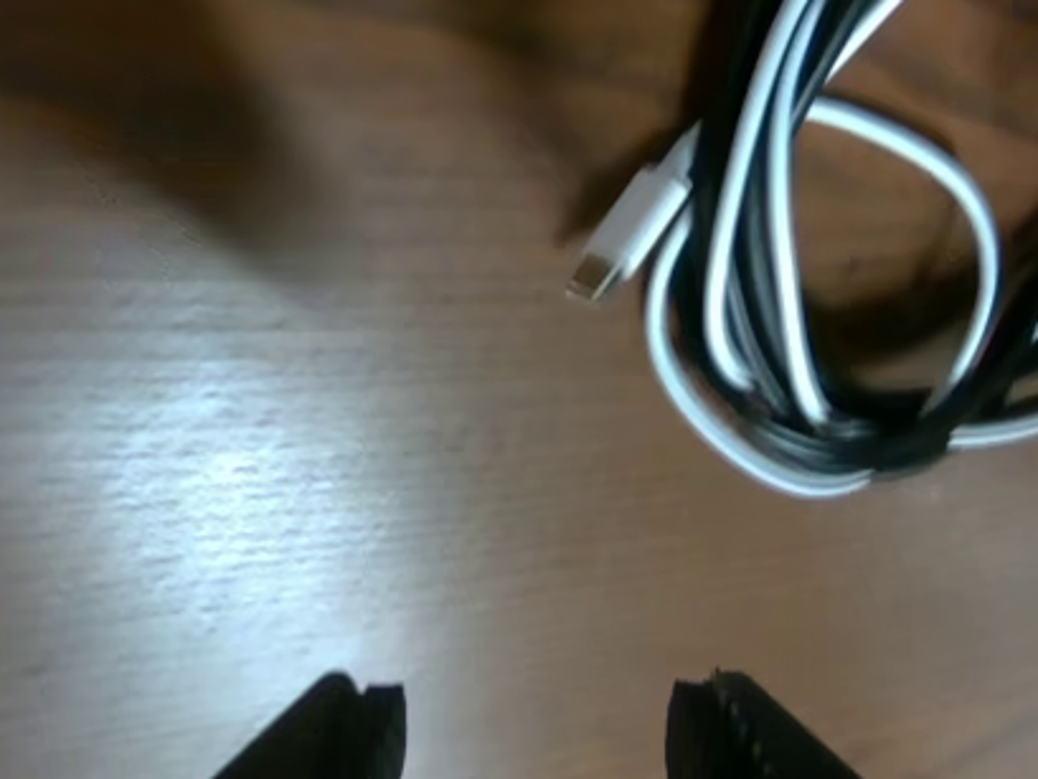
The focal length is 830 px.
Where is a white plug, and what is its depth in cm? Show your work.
Pixel: (620, 232)
Edge pixels: (580, 296), (699, 138)
Size in the image = sqrt((699 - 580)^2 + (296 - 138)^2) = 198 px
Actual size: about 3.2 cm
Depth = focal length * actual size / size in the image = 830 * 3.2 / 198 = 13.4 cm
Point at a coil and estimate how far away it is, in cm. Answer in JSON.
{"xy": [828, 320], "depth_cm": 16.8}
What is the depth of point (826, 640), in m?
0.228
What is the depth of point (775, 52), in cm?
11.9
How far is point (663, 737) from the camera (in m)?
0.222
